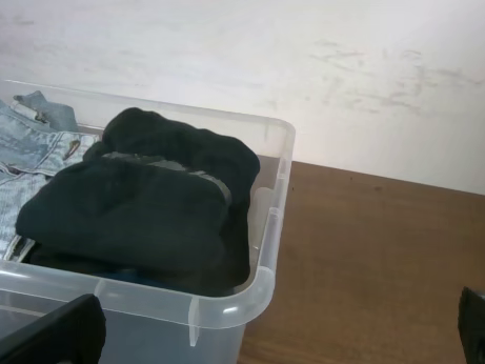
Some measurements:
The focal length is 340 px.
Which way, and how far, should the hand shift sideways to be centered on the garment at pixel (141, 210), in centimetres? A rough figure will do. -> left: 7 cm
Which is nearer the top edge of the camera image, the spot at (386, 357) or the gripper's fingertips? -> the gripper's fingertips
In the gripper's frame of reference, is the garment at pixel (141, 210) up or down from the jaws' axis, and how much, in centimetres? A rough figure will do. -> down: 2 cm
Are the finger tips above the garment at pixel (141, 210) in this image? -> no
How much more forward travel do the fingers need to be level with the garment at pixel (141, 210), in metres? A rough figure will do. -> approximately 0.10 m
